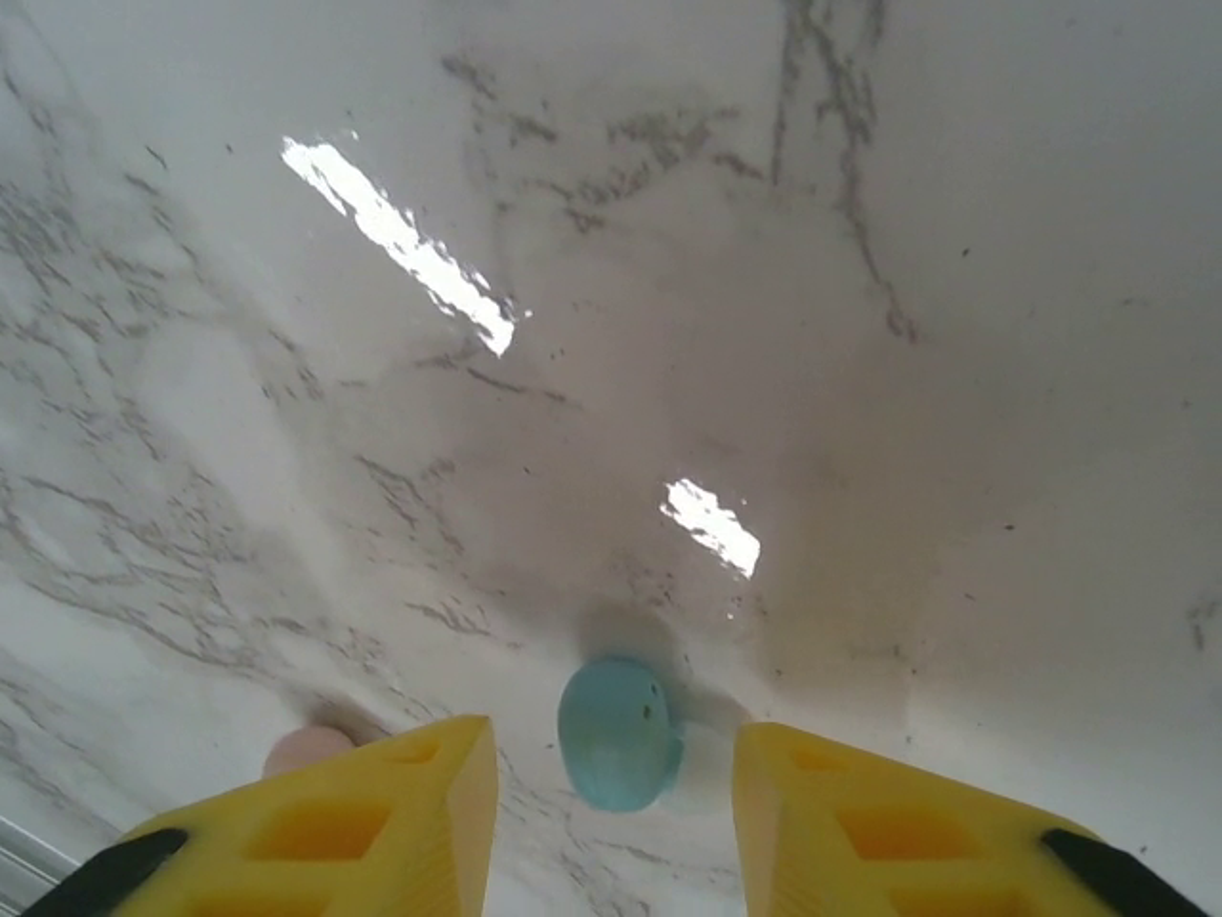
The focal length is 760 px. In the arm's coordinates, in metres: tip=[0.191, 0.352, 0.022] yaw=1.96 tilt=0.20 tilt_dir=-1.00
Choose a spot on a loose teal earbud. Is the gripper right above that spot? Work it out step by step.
Loose teal earbud: at (619, 732)
Going straight down, the gripper lands at: (616, 740)
Offset right in the picture ≈ -0.001 m
Offset up in the picture ≈ 0.001 m
Picture right, in the arm's axes = (cos(yaw), sin(yaw)) = (cos(1.96), sin(1.96)) = (-0.379, 0.925)
Picture up, in the arm's axes = (-sin(yaw), cos(yaw)) = (-0.925, -0.379)
Move = offset right × picture right + offset up × picture up = -0.001 × (-0.379, 0.925) + 0.001 × (-0.925, -0.379) = (-0.001, -0.001) m
New position = tip + move = (0.191, 0.352) + (-0.001, -0.001) = (0.190, 0.351) m
Length of the move = √((-0.001)² + (-0.001)²) = 0.001 m
Lined up (within 0.02 m)? 0.001 < 0.02, so yes
